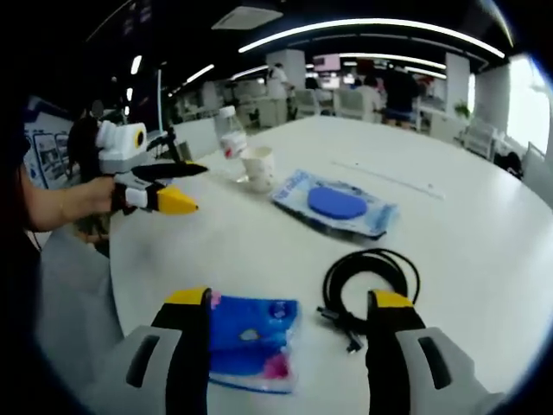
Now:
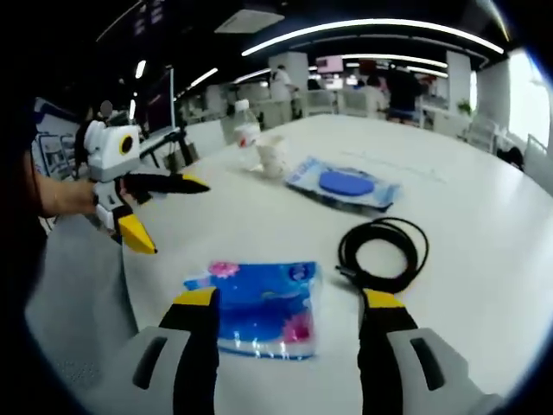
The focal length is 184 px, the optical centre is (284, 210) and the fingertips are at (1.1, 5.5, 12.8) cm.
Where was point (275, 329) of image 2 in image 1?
[255, 367]
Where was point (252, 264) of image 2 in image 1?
[234, 297]
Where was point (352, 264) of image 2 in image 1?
[336, 303]
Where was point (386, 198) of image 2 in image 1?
[379, 222]
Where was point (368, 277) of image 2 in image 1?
[352, 320]
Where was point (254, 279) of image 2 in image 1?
[235, 314]
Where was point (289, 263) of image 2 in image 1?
[271, 299]
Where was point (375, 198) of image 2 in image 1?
[366, 223]
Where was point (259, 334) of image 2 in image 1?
[240, 371]
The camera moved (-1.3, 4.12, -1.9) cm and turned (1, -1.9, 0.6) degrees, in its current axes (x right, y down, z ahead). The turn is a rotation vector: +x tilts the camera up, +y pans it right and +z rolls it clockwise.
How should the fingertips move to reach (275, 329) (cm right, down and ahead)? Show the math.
Match in image 1: (255, 367)
Lens distortion: too large to triangulate
Depth by eye ≈ 14.2 cm
Right of the camera ≈ -0.9 cm
Down from the camera ≈ 10.9 cm
Offset = (right, down, depth) - fingertips = (-0.9, 10.9, 14.2) - (1.1, 5.5, 12.8) = (-2.0, 5.4, 1.4) cm
Is that point where the fingertips would close? no
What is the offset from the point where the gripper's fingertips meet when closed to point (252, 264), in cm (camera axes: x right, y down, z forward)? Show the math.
Match in image 1: (234, 297)
Lens distortion: too large to triangulate
Depth by eye ≈ 21.0 cm
Right of the camera ≈ -3.8 cm
Down from the camera ≈ 6.4 cm
Offset = (right, down, depth) - fingertips = (-3.8, 6.4, 21.0) - (1.1, 5.5, 12.8) = (-4.9, 0.9, 8.2) cm
Is that point where the fingertips would close? no
